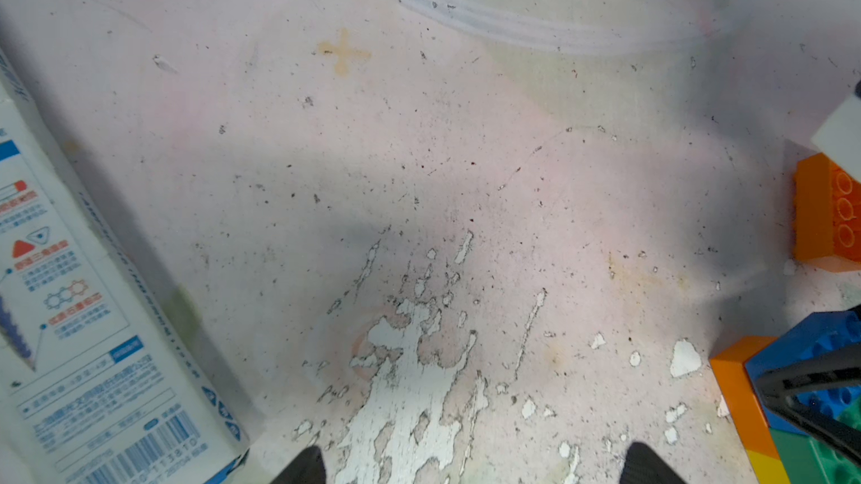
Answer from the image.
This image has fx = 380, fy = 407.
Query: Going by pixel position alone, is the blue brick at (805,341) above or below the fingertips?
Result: above
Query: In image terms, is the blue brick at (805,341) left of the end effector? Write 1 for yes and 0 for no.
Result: 0
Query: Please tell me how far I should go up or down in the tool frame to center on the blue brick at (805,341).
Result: down 3.7 cm
